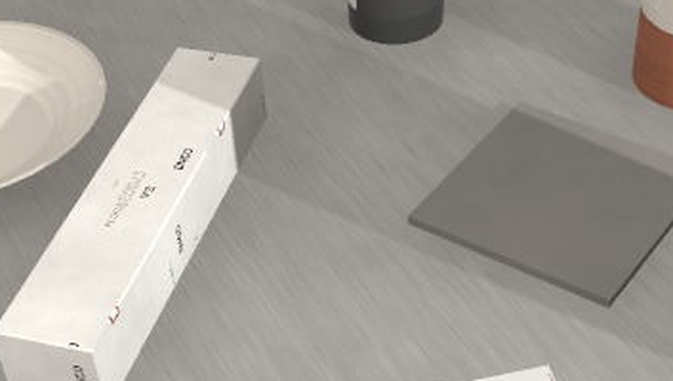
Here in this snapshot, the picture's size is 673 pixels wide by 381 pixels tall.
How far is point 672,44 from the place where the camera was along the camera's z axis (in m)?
0.625

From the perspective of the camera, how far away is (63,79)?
2.188 feet

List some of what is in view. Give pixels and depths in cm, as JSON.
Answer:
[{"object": "box", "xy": [132, 231], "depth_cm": 54.4}, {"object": "tile", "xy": [561, 202], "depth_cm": 59.1}]

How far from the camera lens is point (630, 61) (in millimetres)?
676

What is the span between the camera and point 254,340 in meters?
0.543
